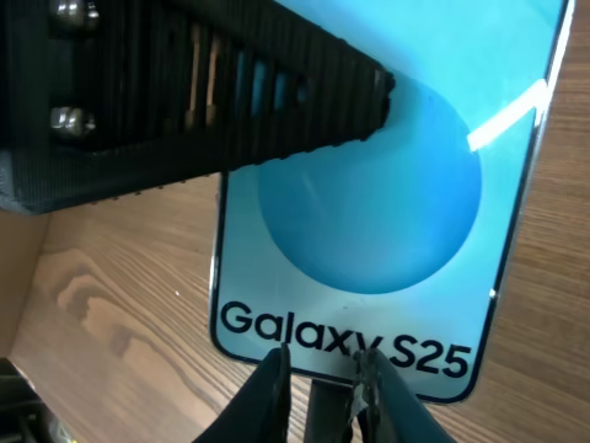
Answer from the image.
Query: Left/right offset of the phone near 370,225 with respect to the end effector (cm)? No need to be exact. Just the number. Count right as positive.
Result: 1
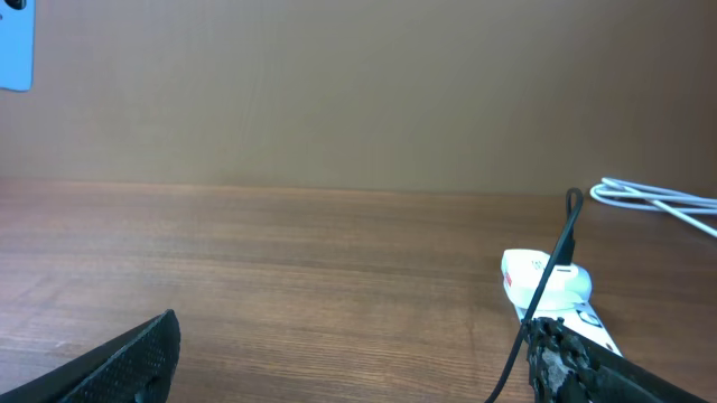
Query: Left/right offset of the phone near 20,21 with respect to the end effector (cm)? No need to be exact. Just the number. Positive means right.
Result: -21
